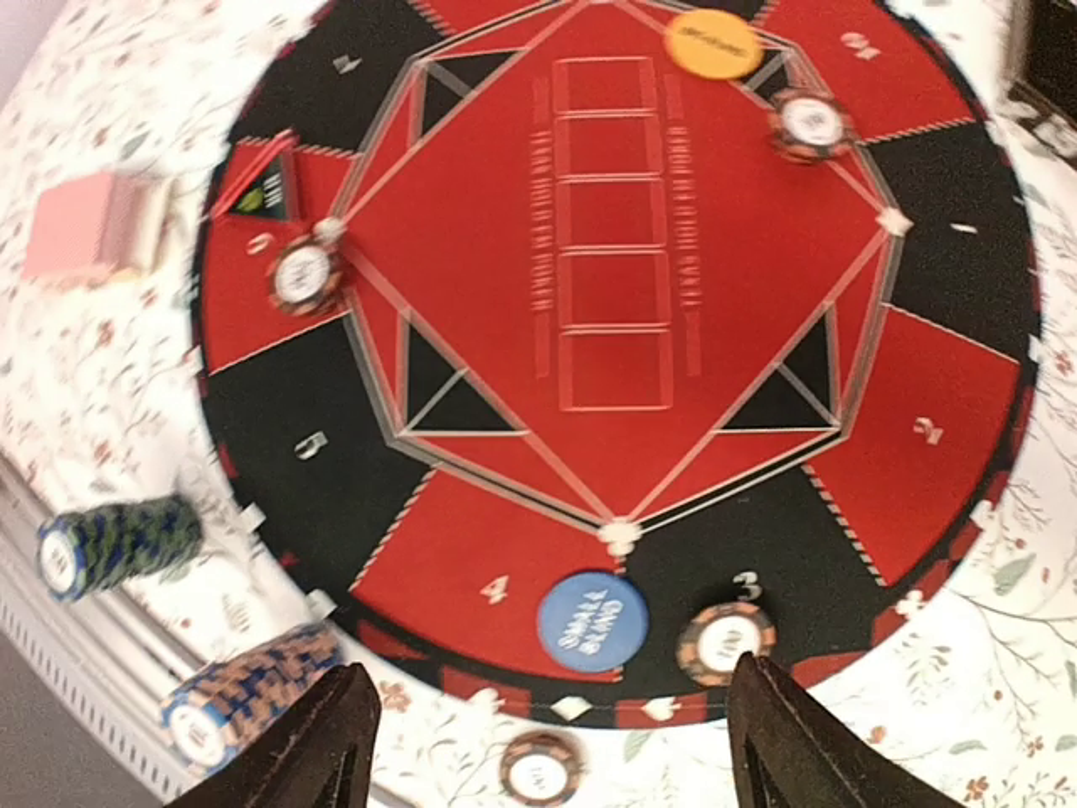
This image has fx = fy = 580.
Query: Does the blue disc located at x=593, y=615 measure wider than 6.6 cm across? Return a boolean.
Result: false
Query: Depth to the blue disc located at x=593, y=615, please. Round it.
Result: 24 cm
